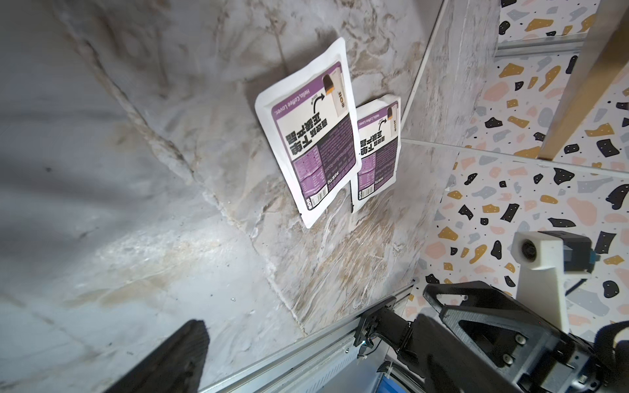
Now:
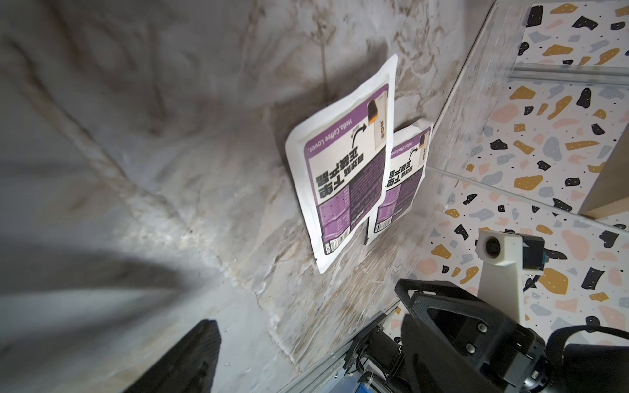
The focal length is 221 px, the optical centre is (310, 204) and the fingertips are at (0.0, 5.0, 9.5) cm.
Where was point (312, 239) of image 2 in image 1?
[293, 193]
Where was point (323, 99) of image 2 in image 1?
[284, 76]
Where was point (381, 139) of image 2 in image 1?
[342, 108]
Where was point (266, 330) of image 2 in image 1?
[264, 276]
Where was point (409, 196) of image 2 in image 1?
[388, 166]
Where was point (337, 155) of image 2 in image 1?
[301, 118]
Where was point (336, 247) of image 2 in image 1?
[317, 203]
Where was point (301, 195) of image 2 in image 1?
[275, 150]
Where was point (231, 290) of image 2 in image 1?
[228, 228]
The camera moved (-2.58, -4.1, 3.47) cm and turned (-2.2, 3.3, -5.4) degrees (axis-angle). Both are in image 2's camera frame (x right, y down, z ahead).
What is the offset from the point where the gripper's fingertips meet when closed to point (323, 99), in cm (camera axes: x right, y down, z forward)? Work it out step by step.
Match in image 1: (284, 76)
Lens distortion: small
Without the rotation = (284, 76) rotated by (2.2, -3.3, 5.4) degrees = (283, 61)
Disparity in x = 283 − 323 = -40 px
Pixels from centre = 283 − 310 = -27 px
Depth = (focal length × move right − pixels from centre × move ahead) / disparity = (221 × (-2.58) − (-27) × 3.47) / (-40) = (-570.18 − (-93.69)) / (-40) = -476.49 / (-40) = 11.9 cm
Right of the camera ≈ 0.7 cm
Down from the camera ≈ -5.3 cm
Offset = (right, down, depth) − fingertips = (0.7, -5.3, 11.9) − (0.0, 5.0, 9.5) = (0.7, -10.3, 2.4) cm
Between the fingers? no
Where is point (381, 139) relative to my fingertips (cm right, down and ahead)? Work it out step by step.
Match in image 1: (342, 108)
Lens distortion: small
Without the rotation = (342, 108) rotated by (2.2, -3.3, 5.4) degrees = (339, 101)
Disparity in x = 339 − 381 = -42 px
Pixels from centre = 339 − 310 = 29 px
Depth = (focal length × move right − pixels from centre × move ahead) / disparity = (221 × (-2.58) − 29 × 3.47) / (-42) = (-570.18 − 100.63) / (-42) = -670.81 / (-42) = 16.0 cm
Right of the camera ≈ 5.1 cm
Down from the camera ≈ -4.4 cm
Offset = (right, down, depth) − fingertips = (5.1, -4.4, 16.0) − (0.0, 5.0, 9.5) = (5.1, -9.4, 6.5) cm
Between the fingers? no
